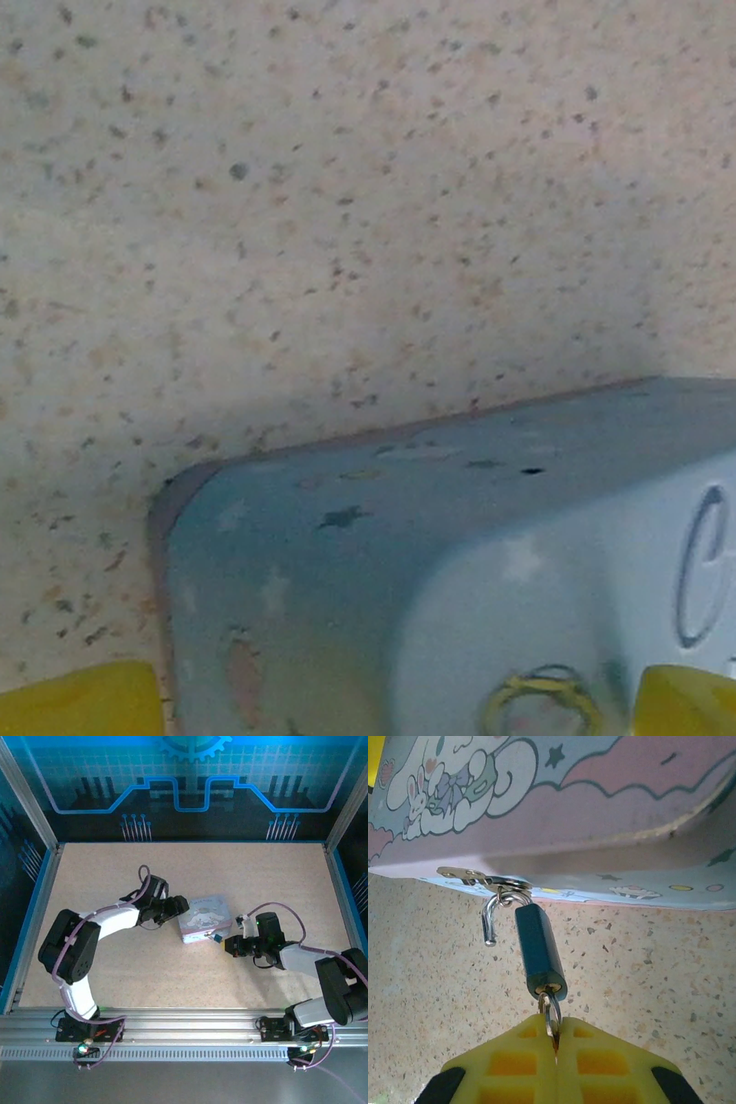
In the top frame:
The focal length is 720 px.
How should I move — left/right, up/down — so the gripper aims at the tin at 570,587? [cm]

right 2.0; up 1.9

